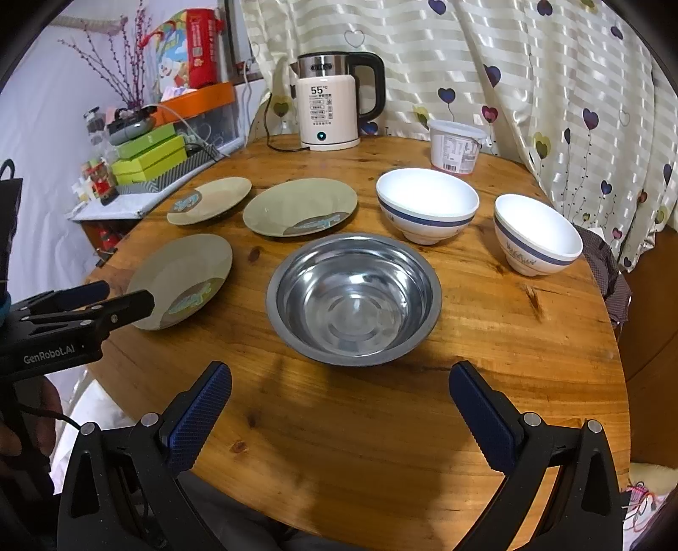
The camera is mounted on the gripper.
Q1. So how far away from us is point (409,216) in this picture? (Unit: mm) Tell me briefly.
A1. In camera coordinates, point (409,216) has a depth of 228 millimeters.

Q2. Tell me if the steel bowl at (354,296) is beyond 100 millimeters from the camera.
A2. Yep

Q3. camera to point (342,429) distance pls
(Unit: mm) Tell me briefly.
A3. Point (342,429) lies at roughly 157 millimeters from the camera.

Q4. How far does point (378,249) lie from the point of view of this shot? (Unit: mm) Tell me briefly.
A4. Seen from the camera, point (378,249) lies at a depth of 227 millimeters.

Q5. Tell me which of point (282,452) and point (259,239) is more distant from the lens. Tell me briefly.
A5. Between point (282,452) and point (259,239), the object deeper in the scene is point (259,239).

Q6. What's the distance from my viewpoint to point (179,217)? (Unit: mm) Tell me briefly.
A6. Relative to the camera, point (179,217) sits at a depth of 350 millimeters.

Q7. Point (417,287): more than 100 millimeters from the lens or not?
A7. Yep

